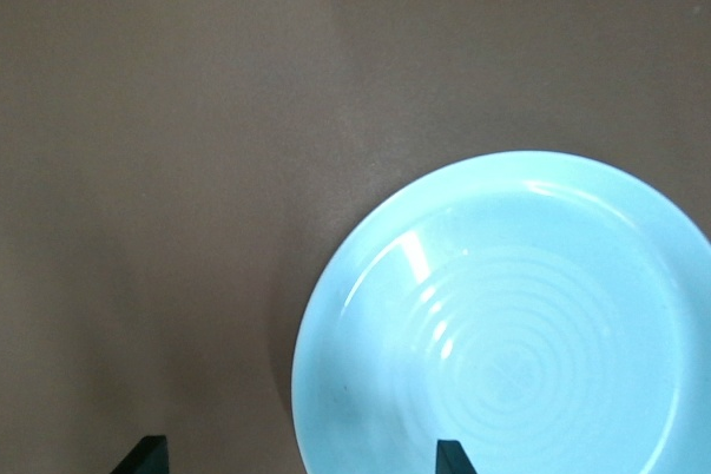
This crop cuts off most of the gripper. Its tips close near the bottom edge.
Operator: is the pale blue plate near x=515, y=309 left of the jaws
Yes or no?
Robot: No
Operator: Along the viewing direction, how far away is the pale blue plate?
Robot: Approximately 19.5 cm
Operator: What vertical correction in the tool frame aligns the tool tip with the pale blue plate?
Robot: Up 4.5 cm
